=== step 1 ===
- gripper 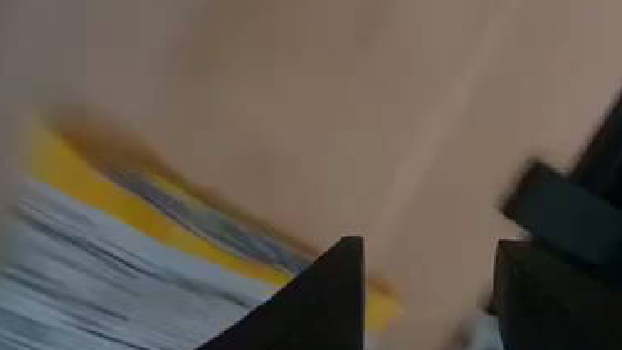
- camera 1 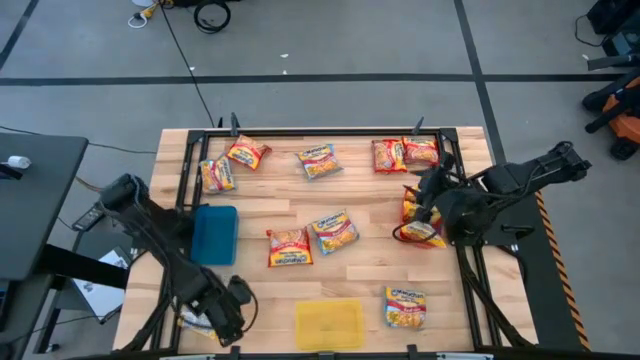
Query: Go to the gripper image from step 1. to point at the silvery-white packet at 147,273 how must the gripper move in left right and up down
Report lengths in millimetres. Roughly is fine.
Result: In the wrist camera view, aligning the jaws with the silvery-white packet at 147,273 takes a move of 98 mm left and 48 mm down.
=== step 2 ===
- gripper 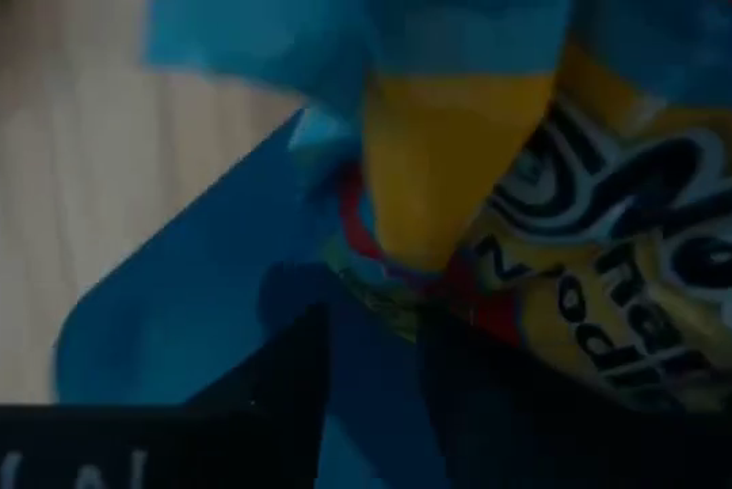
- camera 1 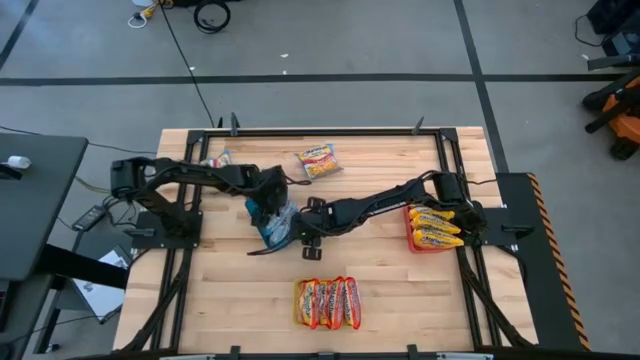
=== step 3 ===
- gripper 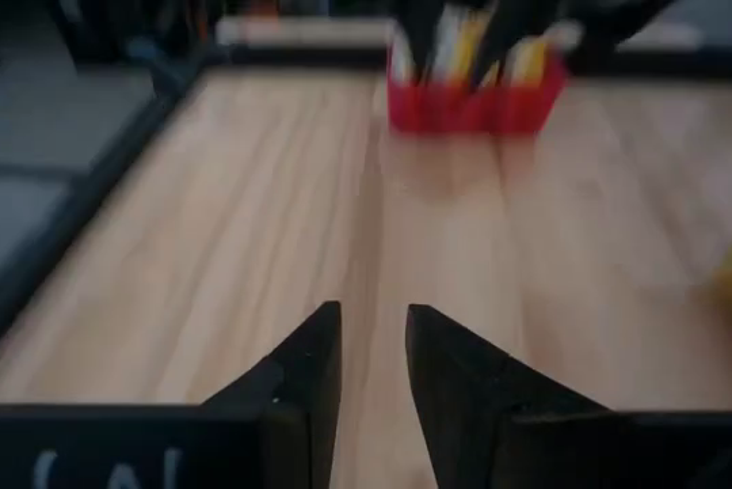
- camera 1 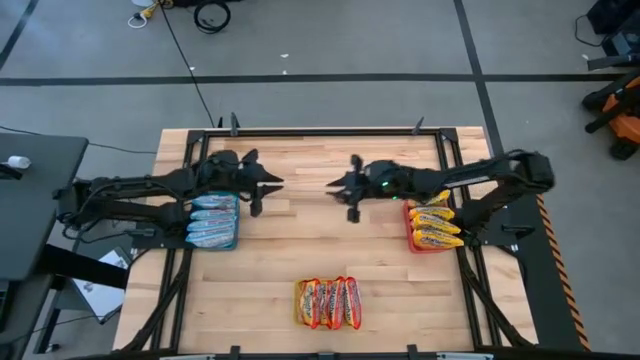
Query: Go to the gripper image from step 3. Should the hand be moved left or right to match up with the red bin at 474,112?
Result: To center on the red bin at 474,112, the arm must translate right.
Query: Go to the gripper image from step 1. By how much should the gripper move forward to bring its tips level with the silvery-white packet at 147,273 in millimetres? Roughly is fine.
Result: The along-axis distance from the fingertips to the silvery-white packet at 147,273 works out to 76 mm.
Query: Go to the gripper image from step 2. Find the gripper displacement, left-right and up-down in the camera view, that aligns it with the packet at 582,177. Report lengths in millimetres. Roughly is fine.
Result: The horizontal and vertical correction to target the packet at 582,177 is 26 mm right and 43 mm up.
